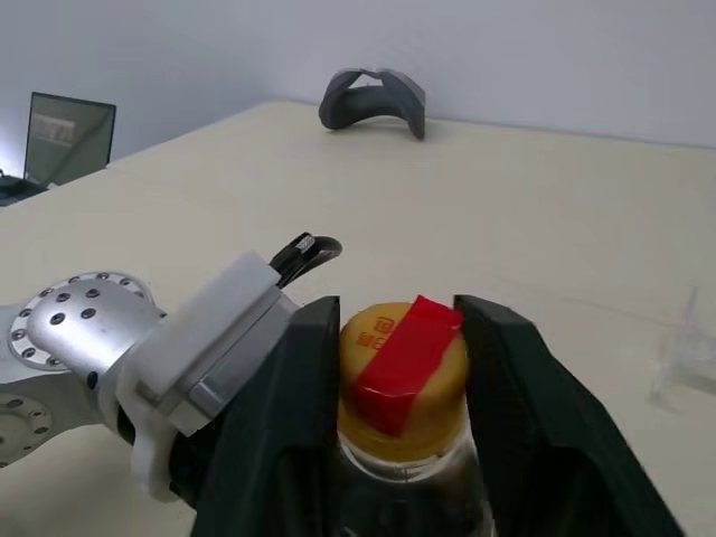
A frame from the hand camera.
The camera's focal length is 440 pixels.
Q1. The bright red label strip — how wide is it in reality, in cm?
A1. 1.1

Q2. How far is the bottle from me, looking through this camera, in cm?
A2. 9.0

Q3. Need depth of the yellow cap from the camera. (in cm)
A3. 8.1

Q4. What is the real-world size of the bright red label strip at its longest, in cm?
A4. 2.8

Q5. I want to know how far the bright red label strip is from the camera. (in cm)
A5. 8.0

